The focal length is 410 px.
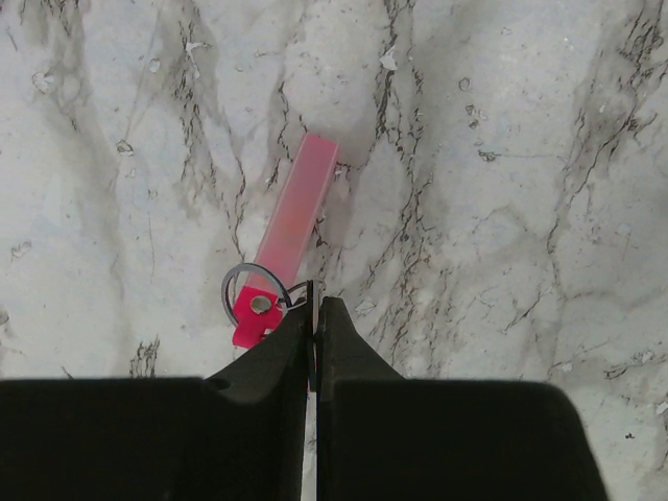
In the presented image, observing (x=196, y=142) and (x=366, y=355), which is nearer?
(x=366, y=355)

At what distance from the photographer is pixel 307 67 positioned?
7.45 inches

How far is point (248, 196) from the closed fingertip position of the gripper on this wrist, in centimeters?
8.3

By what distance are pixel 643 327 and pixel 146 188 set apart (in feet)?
0.912

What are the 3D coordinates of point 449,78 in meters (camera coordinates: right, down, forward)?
(0.052, -0.083, 0.191)

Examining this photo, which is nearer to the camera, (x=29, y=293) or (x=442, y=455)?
(x=442, y=455)

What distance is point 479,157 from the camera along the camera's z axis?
0.660ft

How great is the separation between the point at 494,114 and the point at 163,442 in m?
0.205

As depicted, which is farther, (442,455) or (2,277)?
(2,277)

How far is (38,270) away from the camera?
214 millimetres

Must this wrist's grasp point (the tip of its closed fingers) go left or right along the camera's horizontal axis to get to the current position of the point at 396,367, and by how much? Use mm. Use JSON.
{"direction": "right", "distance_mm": 40}

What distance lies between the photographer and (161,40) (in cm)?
18.5

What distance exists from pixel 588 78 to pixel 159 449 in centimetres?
23.1

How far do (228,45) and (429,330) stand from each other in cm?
17.5

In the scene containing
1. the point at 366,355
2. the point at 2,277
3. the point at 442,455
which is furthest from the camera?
the point at 2,277

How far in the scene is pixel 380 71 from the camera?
190 millimetres

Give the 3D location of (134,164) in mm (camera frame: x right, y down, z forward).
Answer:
(-100, -45, 200)

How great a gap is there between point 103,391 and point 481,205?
20.1 centimetres

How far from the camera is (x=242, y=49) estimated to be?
7.36 inches

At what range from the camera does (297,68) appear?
0.189 meters

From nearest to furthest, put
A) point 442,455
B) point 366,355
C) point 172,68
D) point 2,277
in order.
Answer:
point 442,455, point 366,355, point 172,68, point 2,277

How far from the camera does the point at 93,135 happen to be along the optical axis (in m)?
0.196

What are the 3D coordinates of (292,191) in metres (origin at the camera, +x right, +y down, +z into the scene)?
(-0.021, -0.030, 0.188)

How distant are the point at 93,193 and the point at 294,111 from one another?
0.358ft

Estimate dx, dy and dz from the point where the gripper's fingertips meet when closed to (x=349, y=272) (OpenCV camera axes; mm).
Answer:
(13, -10, 67)

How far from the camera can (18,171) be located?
20.0 cm

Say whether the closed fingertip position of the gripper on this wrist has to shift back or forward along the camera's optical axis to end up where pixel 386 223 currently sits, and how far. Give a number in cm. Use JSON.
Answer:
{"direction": "forward", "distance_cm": 6.0}
